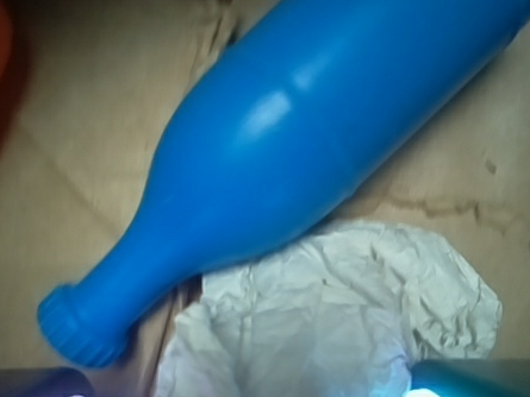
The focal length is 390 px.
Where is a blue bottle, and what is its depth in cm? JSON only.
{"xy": [310, 101], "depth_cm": 6.0}
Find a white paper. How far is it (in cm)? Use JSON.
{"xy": [355, 285], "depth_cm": 7.9}
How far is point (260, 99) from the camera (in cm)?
6.0
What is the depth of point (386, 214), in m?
0.09
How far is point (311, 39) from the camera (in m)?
0.06
